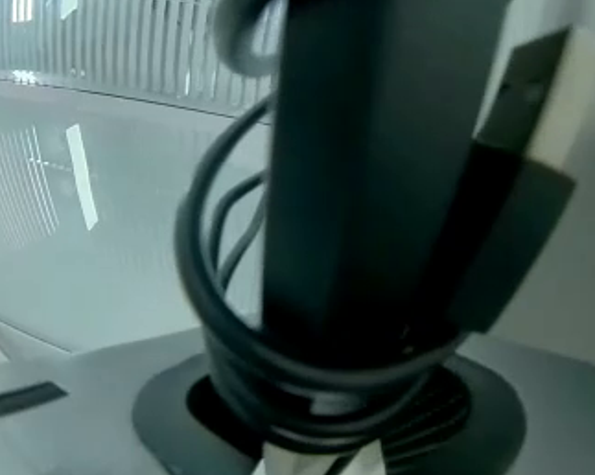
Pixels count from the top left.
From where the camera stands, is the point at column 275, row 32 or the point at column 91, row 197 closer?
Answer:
The point at column 275, row 32
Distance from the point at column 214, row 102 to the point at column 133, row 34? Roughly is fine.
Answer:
Approximately 17cm
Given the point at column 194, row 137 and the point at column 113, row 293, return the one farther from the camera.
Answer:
The point at column 113, row 293
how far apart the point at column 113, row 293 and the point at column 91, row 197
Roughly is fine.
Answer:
Approximately 31cm
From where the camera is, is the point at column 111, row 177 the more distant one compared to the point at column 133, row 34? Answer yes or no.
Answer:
Yes
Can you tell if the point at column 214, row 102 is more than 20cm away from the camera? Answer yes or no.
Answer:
Yes
